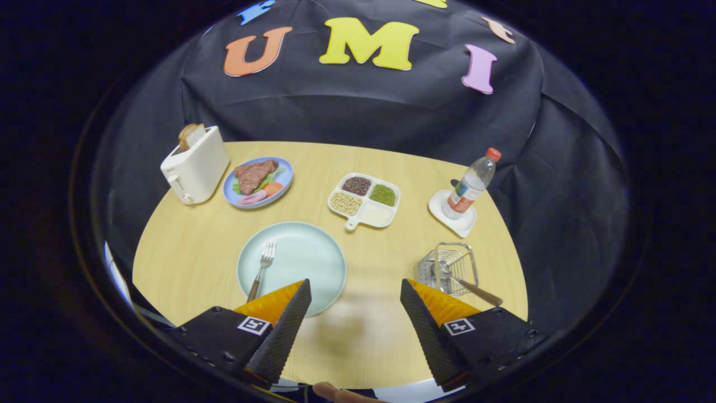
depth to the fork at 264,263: 29 cm
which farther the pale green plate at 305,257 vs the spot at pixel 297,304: the pale green plate at 305,257
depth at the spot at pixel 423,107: 60 cm
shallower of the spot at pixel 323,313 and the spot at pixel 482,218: the spot at pixel 323,313
